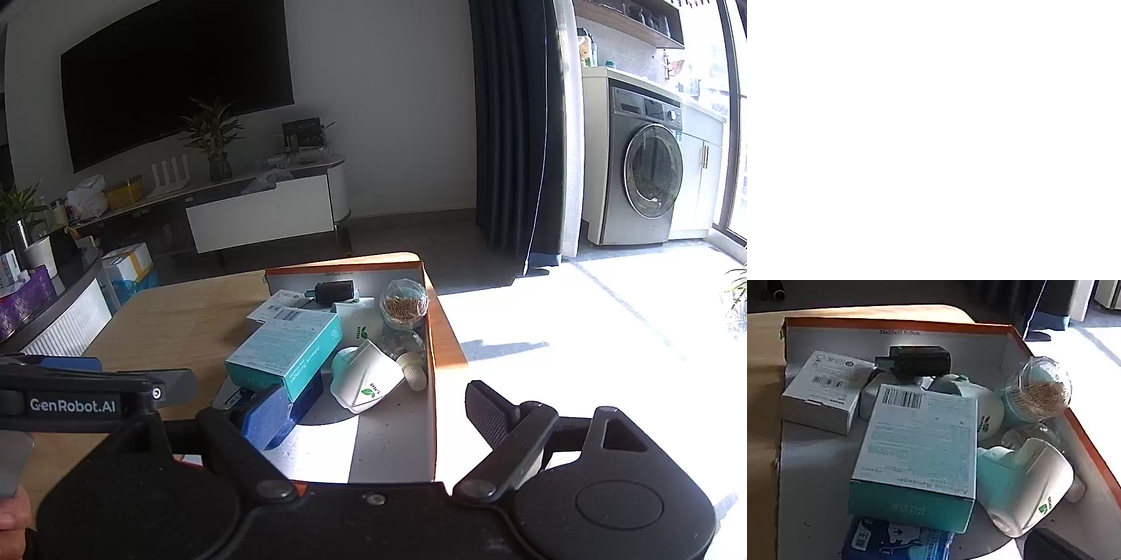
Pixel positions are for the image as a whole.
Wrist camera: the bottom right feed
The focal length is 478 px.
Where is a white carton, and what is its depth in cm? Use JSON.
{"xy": [824, 391], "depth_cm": 37.0}
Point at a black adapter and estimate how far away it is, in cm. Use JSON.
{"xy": [916, 359], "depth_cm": 38.8}
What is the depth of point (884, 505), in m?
0.263
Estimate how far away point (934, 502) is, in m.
0.255
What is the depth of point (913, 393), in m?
0.315
